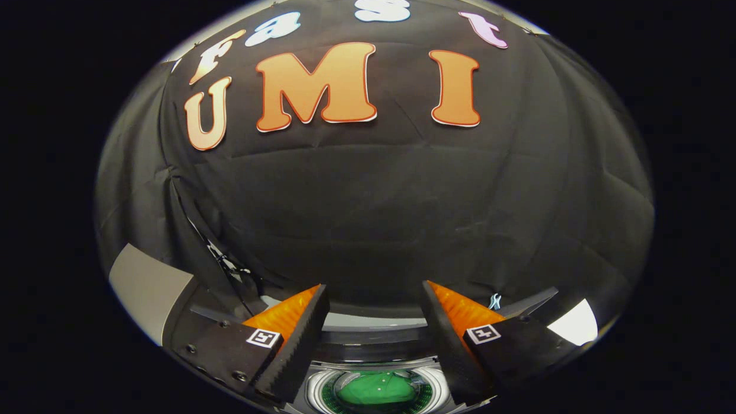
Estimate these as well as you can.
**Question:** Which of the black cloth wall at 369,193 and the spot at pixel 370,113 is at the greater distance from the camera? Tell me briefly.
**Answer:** That would be the black cloth wall at 369,193.

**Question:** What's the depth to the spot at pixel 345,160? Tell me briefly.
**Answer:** 58.2cm or so.

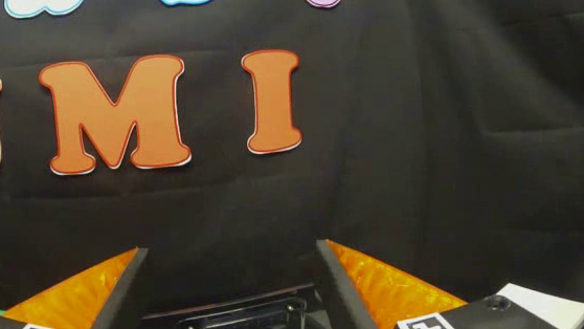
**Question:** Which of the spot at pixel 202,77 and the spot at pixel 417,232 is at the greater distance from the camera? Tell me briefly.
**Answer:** That would be the spot at pixel 417,232.

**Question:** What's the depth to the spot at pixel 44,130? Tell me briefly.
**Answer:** 71.5cm or so.

